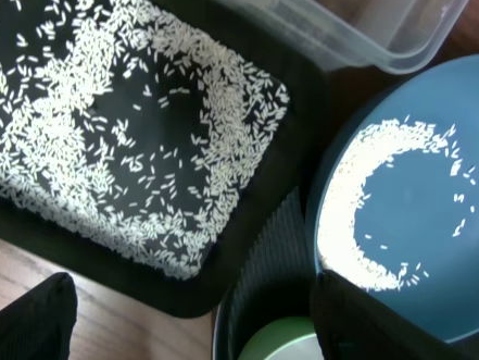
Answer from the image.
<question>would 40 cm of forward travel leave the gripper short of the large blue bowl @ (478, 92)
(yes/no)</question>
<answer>no</answer>
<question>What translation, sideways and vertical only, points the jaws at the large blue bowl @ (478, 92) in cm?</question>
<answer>19 cm to the right, then 1 cm up</answer>
